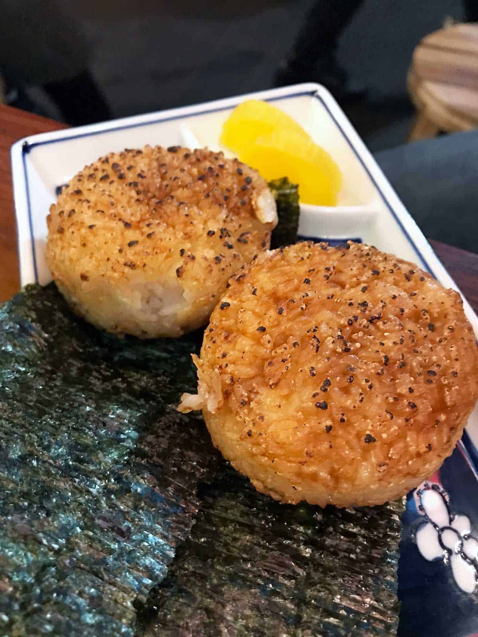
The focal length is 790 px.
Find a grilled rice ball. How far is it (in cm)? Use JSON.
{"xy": [155, 237], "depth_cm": 22.9}
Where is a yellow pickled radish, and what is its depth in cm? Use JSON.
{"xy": [296, 164], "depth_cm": 27.7}
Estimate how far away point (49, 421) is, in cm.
21.8
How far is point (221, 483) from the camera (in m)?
0.222
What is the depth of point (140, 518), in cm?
20.8
